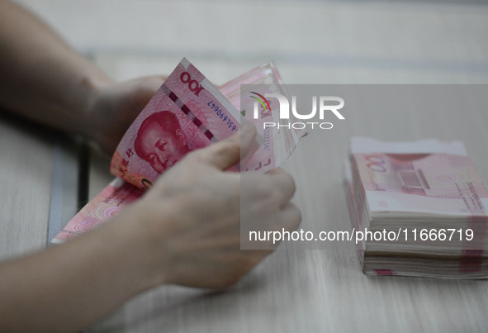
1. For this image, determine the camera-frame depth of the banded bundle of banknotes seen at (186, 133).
40.5 cm
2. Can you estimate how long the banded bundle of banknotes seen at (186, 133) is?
14.9 cm
